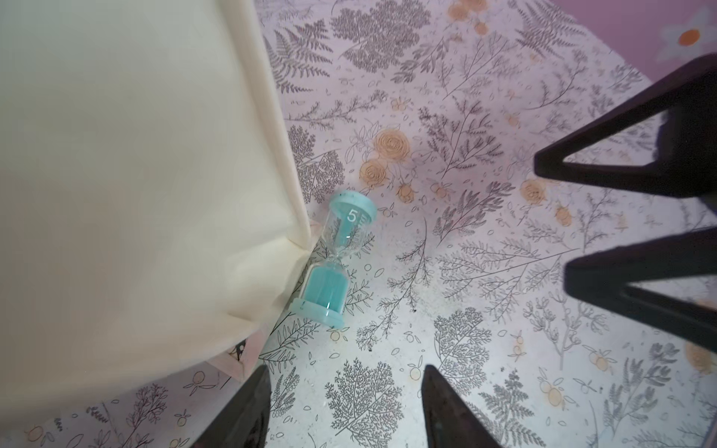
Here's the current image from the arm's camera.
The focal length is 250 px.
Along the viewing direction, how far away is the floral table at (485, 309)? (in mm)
226 millimeters

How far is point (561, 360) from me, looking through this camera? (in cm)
22.0 centimeters

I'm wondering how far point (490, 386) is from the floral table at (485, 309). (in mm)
58 millimeters

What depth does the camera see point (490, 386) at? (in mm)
207 millimeters

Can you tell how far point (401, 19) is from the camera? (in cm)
33.1 centimeters

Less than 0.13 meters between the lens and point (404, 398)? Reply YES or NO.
NO

